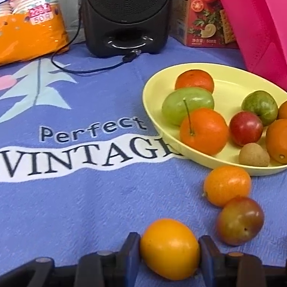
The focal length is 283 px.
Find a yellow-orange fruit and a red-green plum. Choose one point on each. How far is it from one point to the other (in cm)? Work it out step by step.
Yellow-orange fruit: at (170, 249), depth ≈ 13.6 cm
Red-green plum: at (239, 220), depth ≈ 16.8 cm
Gap across the image ≈ 4.4 cm
Depth gap = 16.8 - 13.6 = 3.2 cm
Distance = √(gap across the image² + depth gap²) = √(4.4² + 3.2²) = 5.4 cm
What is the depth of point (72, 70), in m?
0.316
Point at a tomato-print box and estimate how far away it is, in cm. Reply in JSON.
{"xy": [204, 13], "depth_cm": 38.1}
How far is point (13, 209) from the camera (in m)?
0.175
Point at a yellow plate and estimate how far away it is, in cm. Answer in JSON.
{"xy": [159, 83], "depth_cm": 29.6}
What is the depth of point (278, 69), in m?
0.320
